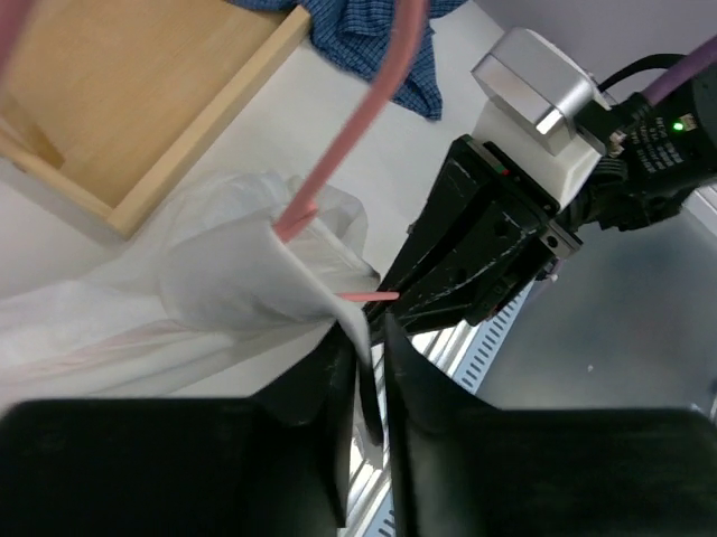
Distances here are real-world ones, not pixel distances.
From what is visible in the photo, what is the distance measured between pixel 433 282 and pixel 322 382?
5.78 inches

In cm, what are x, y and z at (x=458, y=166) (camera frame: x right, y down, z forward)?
(4.6, -5.0, 21.2)

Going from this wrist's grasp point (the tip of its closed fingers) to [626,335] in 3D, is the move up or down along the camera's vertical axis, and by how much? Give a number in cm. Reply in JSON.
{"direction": "down", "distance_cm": 8.0}

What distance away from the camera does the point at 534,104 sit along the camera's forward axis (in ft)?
0.534

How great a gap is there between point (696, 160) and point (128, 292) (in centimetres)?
44.8

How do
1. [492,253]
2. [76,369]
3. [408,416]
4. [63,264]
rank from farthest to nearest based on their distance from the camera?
[63,264], [76,369], [492,253], [408,416]

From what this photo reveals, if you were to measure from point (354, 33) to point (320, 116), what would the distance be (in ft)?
0.385

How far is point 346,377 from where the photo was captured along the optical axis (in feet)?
0.349

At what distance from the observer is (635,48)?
631mm

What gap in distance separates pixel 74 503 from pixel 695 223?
0.917m

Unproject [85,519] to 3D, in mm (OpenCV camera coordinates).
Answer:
(-19, 17, 30)

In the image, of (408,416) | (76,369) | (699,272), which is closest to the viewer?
(408,416)

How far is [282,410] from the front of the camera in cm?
7.3

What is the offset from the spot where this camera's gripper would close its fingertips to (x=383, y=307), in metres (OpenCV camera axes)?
(0.010, 0.002, 0.091)

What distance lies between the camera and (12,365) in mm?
354

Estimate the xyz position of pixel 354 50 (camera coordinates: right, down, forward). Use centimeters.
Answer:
(-1.3, -28.2, 56.1)

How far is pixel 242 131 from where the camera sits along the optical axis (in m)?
0.504

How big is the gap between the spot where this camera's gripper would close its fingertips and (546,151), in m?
0.113

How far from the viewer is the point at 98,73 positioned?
0.457 m

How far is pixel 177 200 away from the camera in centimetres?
46.5

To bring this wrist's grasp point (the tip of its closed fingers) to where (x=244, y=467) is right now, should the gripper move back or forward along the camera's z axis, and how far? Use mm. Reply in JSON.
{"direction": "back", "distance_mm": 111}

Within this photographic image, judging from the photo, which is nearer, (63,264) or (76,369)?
(76,369)

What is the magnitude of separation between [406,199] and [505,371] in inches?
10.24

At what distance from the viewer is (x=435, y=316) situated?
261 mm

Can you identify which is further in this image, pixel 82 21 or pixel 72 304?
pixel 82 21

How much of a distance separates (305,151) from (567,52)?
464mm
